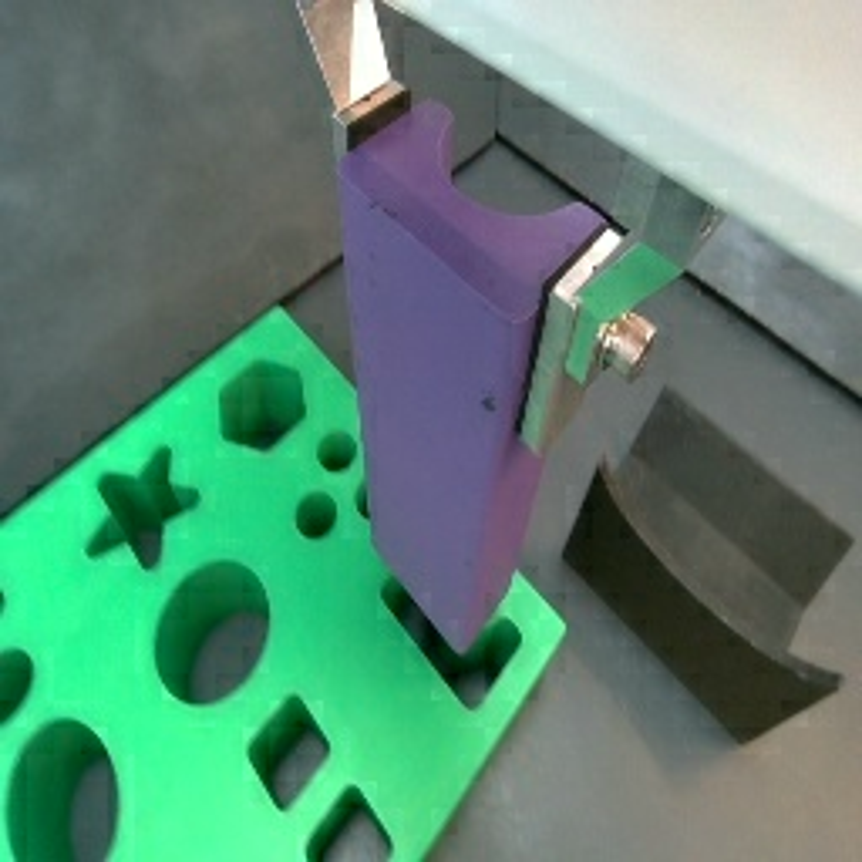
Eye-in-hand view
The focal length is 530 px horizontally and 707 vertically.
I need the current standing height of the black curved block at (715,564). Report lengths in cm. 6.5
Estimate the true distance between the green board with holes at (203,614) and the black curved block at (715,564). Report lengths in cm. 29.2
